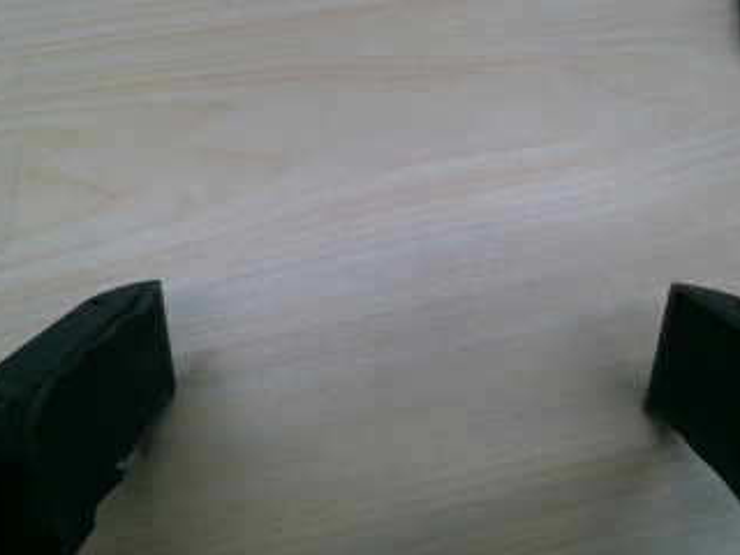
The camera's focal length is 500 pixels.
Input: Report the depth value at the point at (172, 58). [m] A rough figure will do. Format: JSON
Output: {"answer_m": 0.18}
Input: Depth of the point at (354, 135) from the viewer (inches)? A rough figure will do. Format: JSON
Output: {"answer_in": 6}
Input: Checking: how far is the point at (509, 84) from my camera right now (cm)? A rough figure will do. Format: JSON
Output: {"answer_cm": 18}
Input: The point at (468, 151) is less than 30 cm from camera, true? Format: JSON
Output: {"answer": true}
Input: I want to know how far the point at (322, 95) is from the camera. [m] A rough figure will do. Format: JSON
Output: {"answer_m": 0.17}
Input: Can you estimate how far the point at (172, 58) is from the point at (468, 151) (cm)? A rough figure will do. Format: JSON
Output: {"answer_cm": 11}
